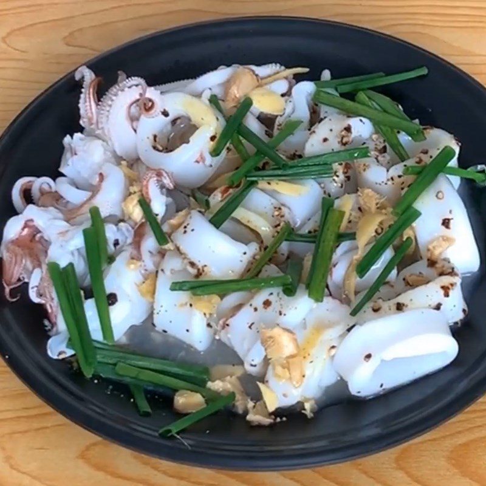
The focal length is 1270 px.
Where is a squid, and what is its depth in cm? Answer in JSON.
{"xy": [395, 351], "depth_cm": 54.2}
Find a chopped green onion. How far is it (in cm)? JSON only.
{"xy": [228, 285], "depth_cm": 56.2}
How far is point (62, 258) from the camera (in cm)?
59.1
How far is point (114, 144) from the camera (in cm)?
63.1
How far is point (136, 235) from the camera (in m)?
0.602
